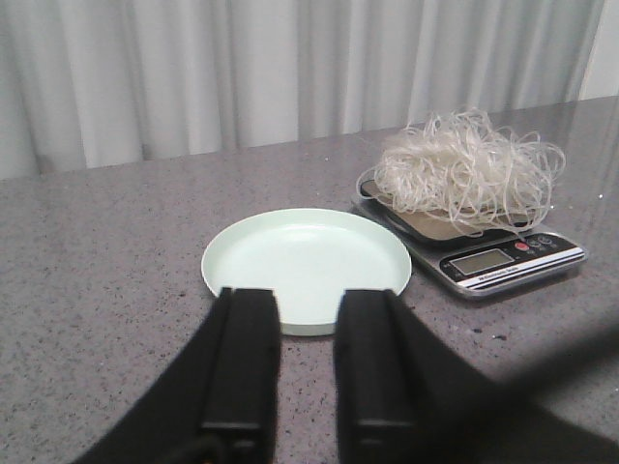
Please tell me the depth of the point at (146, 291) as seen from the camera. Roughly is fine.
Around 410 mm.
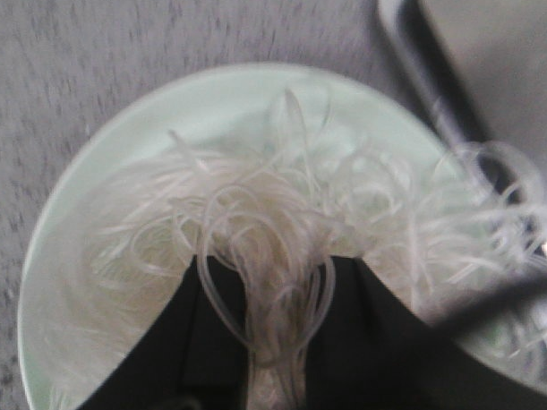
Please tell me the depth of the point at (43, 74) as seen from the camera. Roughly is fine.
Around 203 mm.
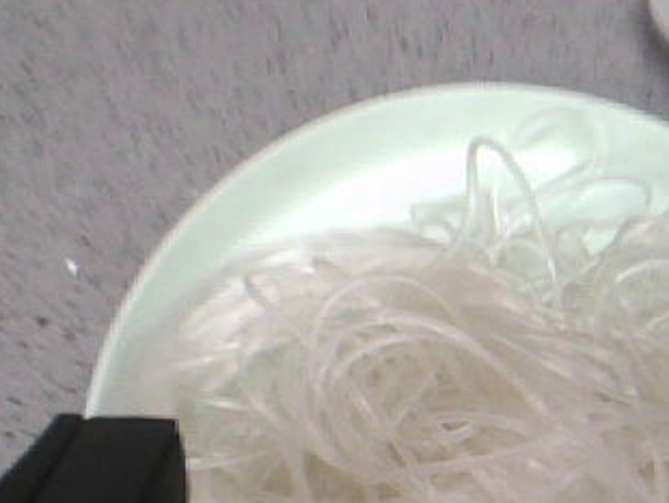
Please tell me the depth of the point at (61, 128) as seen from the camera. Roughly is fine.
Around 318 mm.
